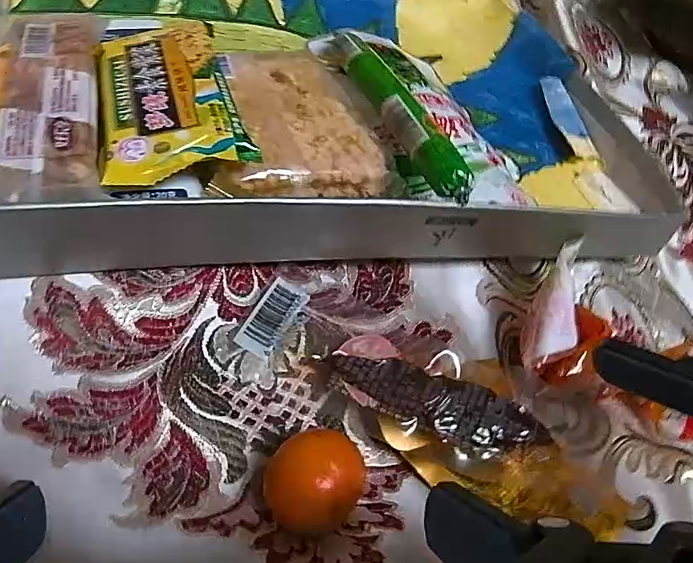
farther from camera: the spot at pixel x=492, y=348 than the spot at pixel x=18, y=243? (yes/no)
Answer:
yes
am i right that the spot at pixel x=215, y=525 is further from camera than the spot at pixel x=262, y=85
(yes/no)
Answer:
no
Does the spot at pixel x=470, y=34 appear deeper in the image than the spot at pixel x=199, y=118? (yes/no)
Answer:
yes
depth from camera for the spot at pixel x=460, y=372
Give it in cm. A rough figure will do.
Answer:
24 centimetres.
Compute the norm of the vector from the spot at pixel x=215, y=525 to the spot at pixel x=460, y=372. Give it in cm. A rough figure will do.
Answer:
Best guess: 12 centimetres.
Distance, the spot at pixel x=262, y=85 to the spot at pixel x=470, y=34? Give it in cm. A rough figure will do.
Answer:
Estimated: 22 centimetres.
